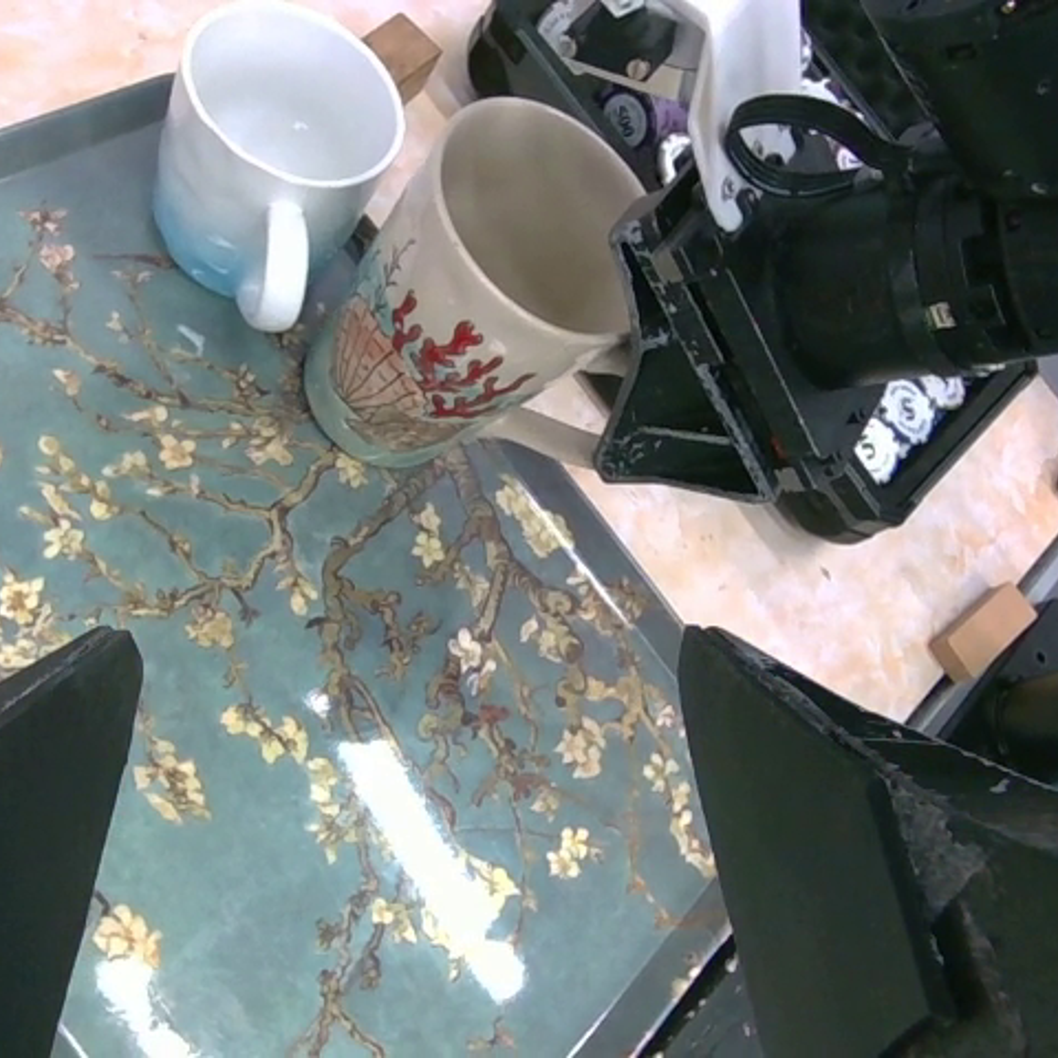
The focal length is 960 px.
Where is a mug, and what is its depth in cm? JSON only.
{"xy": [283, 126], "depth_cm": 41.6}
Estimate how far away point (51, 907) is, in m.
0.114
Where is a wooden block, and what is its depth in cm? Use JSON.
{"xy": [997, 618], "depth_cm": 53.1}
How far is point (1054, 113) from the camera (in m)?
0.175
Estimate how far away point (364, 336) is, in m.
0.350
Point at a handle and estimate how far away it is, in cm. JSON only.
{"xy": [270, 296], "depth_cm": 34.4}
